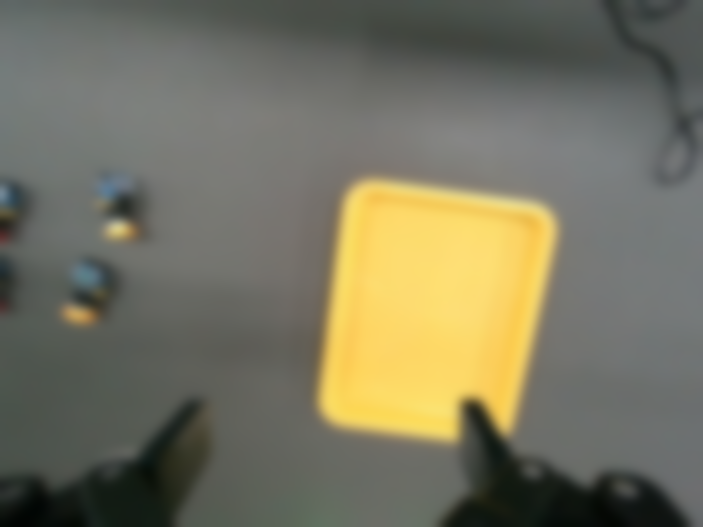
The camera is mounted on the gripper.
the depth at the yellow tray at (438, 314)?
roughly 22.7 inches
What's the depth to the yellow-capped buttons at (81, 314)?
roughly 22.2 inches
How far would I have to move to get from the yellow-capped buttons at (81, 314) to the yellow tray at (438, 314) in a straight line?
roughly 18.9 inches
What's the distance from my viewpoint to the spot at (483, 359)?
roughly 23.1 inches
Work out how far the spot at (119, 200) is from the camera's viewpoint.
roughly 21.0 inches
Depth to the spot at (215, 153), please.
roughly 21.4 inches
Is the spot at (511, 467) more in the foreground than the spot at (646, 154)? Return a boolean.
true
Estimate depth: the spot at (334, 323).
roughly 22.1 inches
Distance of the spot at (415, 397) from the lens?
roughly 23.7 inches
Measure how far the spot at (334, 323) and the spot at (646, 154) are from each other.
roughly 17.7 inches
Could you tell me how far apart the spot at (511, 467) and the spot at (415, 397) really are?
roughly 20.4 inches
